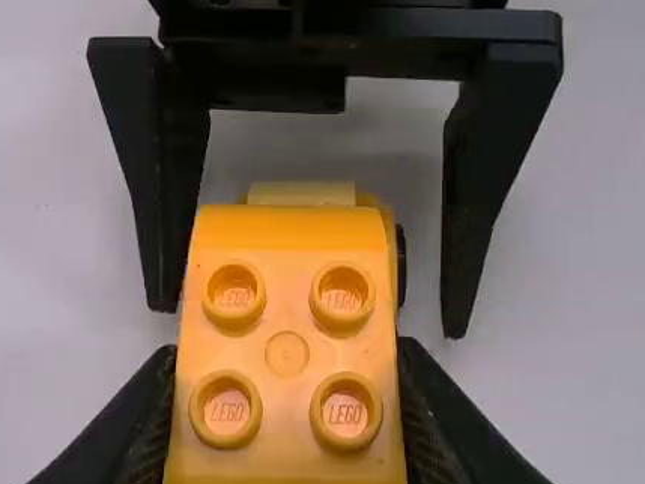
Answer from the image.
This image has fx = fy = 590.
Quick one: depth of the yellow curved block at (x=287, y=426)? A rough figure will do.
Around 8 cm.
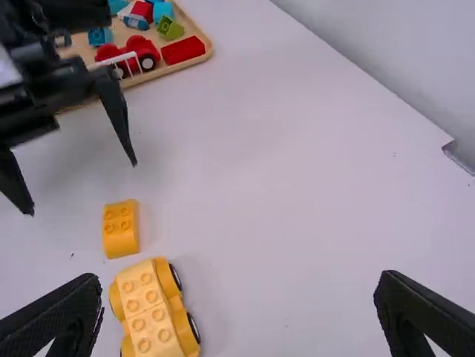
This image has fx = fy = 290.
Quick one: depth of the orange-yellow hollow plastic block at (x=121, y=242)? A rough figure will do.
Around 29 cm.
